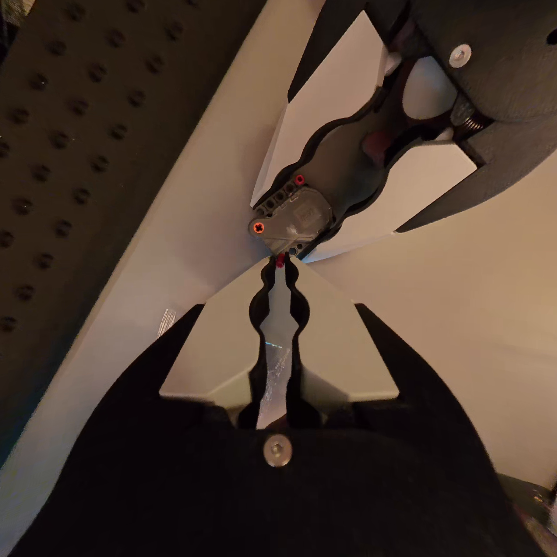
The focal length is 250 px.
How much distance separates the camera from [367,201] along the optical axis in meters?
0.124

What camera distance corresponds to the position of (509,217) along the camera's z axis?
18.4cm

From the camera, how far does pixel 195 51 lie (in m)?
0.146

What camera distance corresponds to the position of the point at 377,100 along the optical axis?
10.5cm

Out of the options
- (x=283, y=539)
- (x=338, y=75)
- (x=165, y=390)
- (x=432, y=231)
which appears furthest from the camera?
(x=432, y=231)

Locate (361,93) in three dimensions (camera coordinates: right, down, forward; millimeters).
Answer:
(35, -77, 102)

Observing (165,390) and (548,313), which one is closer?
(165,390)

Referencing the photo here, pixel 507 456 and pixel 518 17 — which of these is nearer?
pixel 518 17

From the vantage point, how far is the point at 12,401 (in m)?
0.152

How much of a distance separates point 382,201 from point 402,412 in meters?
0.094

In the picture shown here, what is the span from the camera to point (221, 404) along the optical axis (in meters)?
0.064

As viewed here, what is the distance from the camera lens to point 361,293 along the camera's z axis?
0.180 metres

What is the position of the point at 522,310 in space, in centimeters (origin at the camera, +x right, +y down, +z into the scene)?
(19.1, 2.5, 19.0)

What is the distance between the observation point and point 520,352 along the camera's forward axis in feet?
0.629

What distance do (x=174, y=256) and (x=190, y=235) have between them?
1.8 cm

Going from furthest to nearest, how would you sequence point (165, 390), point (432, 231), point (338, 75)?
point (432, 231)
point (338, 75)
point (165, 390)

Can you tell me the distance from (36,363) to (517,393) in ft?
1.132

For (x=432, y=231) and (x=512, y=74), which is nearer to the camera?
(x=512, y=74)

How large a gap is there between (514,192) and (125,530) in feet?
0.884

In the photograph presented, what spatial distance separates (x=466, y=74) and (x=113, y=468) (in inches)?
5.90

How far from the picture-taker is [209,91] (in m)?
0.160

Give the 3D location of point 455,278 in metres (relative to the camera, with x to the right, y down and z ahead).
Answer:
(0.134, 0.000, 0.184)

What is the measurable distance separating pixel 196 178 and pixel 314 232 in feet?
0.290
